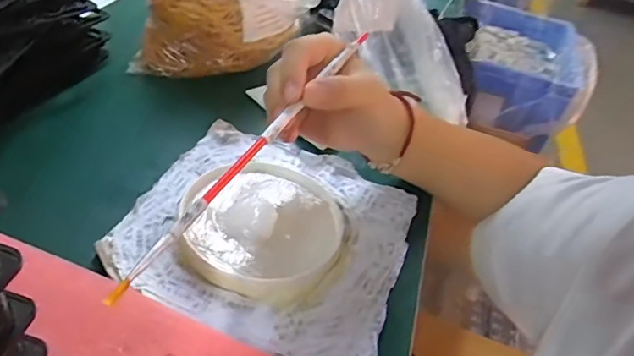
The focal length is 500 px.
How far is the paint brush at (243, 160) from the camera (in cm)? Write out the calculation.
Edge pixels: (366, 33), (104, 303)
Real size parallel to the image plane ≈ 20.9 cm
Size in pixels = √((366 − 104)² + (303 − 33)²) = 376 px
Depth = focal length × real size ÷ size in pixels = 500 × 20.9 ÷ 376 = 27.8 cm
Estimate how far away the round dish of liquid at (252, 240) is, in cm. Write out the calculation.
Edge pixels: (176, 243), (344, 243)
Real size parallel to the image plane ≈ 12.5 cm
Size in pixels = 344 − 176 = 168 px
Depth = focal length × real size ÷ size in pixels = 500 × 12.5 ÷ 168 = 37.2 cm
